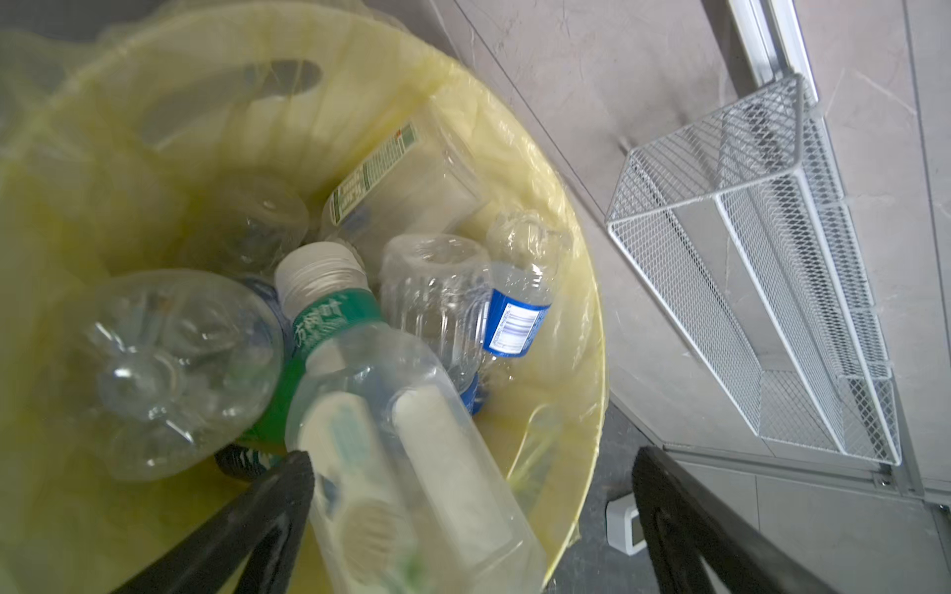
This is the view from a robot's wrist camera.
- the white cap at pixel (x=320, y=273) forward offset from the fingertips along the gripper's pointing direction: 88 millimetres
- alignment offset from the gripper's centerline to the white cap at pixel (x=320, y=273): Left 75 millimetres, up 17 millimetres
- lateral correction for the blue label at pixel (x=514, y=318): Right
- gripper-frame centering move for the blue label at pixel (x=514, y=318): Right 28 millimetres, down 29 millimetres
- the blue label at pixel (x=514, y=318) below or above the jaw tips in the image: Above
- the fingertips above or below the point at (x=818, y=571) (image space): Above
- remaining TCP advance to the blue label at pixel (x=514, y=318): 122 millimetres
